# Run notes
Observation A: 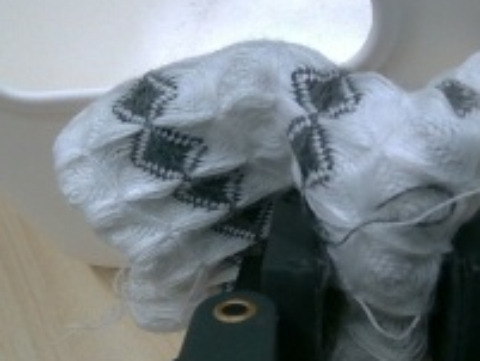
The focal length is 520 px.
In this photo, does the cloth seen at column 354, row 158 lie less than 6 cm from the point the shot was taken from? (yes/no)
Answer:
no
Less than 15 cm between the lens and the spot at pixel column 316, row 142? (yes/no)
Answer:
yes
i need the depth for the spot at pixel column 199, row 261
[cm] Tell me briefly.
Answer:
Close to 9.2 cm.
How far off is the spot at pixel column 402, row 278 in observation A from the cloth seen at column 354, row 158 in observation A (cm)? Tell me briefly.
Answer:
approx 1.9 cm
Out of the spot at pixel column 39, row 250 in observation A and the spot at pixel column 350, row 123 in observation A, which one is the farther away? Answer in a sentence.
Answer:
The spot at pixel column 39, row 250 in observation A lies farther out.
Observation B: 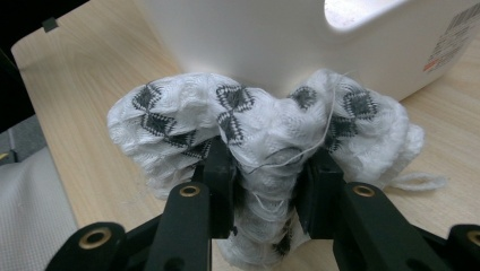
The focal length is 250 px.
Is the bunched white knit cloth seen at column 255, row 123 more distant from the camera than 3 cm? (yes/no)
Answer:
yes
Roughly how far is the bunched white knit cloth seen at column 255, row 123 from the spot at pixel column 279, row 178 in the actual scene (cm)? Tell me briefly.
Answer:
approx 1.9 cm
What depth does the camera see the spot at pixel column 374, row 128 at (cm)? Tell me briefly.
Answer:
I'd estimate 8.3 cm.
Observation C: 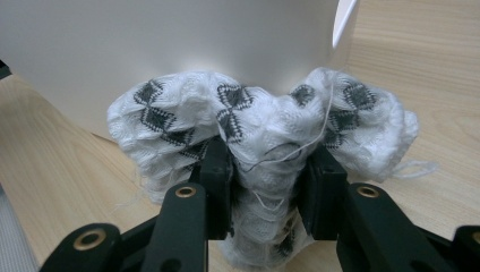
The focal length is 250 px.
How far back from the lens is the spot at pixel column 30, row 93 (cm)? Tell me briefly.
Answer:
Depth: 33.6 cm.
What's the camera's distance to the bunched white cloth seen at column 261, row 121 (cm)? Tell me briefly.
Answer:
About 7.4 cm.
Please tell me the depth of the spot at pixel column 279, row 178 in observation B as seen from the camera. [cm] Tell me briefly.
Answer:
Approximately 7.7 cm.
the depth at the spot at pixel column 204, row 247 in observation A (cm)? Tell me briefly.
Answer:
Close to 9.1 cm.
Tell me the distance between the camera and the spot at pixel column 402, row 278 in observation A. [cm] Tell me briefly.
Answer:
I'd say 7.3 cm.
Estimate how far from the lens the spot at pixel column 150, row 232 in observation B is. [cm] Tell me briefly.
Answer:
Roughly 6.5 cm from the viewpoint.
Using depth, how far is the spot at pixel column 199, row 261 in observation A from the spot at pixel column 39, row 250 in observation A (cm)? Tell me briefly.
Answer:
Approximately 14.0 cm.
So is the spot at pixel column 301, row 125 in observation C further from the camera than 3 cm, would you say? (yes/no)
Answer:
yes
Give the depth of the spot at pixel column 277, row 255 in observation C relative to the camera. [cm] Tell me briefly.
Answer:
I'd say 9.3 cm.
